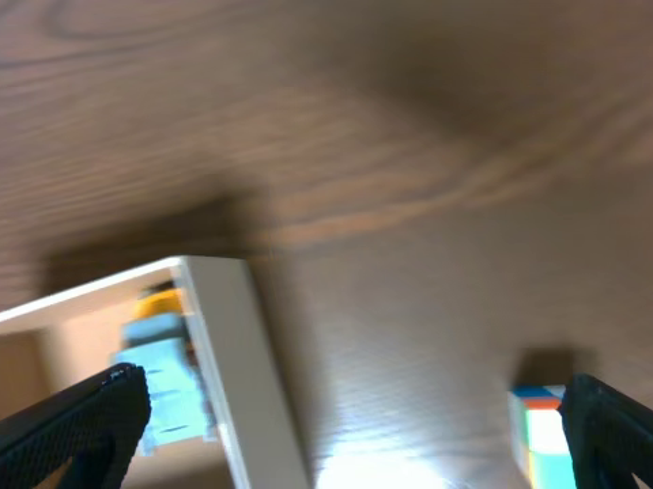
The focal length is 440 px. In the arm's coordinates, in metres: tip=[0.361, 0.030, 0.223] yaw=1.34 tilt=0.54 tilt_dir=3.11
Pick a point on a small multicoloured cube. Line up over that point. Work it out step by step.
Small multicoloured cube: at (540, 453)
Going straight down, the gripper lands at: (388, 321)
Gap right in the picture ≈ 0.092 m
Gap up in the picture ≈ -0.073 m
Picture right, in the arm's axes = (cos(yaw), sin(yaw)) = (cos(1.34), sin(1.34)) = (0.229, 0.973)
Picture up, in the arm's axes = (-sin(yaw), cos(yaw)) = (-0.973, 0.229)
Move = gap right × picture right + gap up × picture up = 0.092 × (0.229, 0.973) + (-0.073) × (-0.973, 0.229) = (0.092, 0.073) m
New position = tip + move = (0.361, 0.030) + (0.092, 0.073) = (0.453, 0.103) m
Length of the move = √(0.092² + 0.073²) = 0.117 m
Lined up before the move (within 0.02 m)? 0.117 ≥ 0.02, so no
